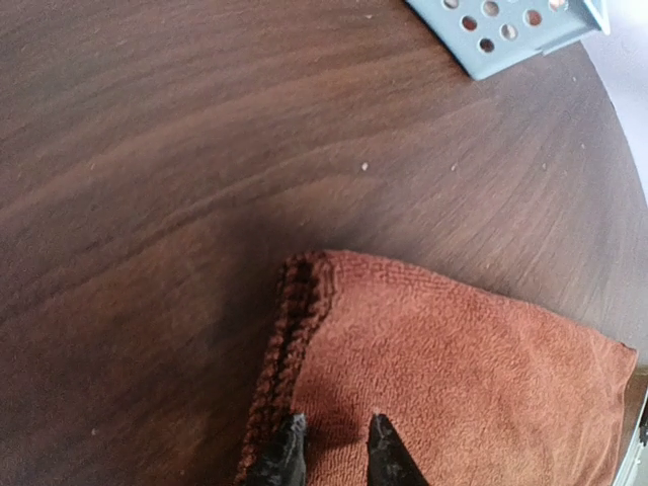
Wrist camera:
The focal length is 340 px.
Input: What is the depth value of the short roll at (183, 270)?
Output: Not in the image.
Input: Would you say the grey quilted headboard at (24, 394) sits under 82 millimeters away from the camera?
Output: No grey quilted headboard visible.
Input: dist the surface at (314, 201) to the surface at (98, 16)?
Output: 107 millimeters.
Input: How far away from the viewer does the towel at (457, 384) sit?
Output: 127 millimeters.
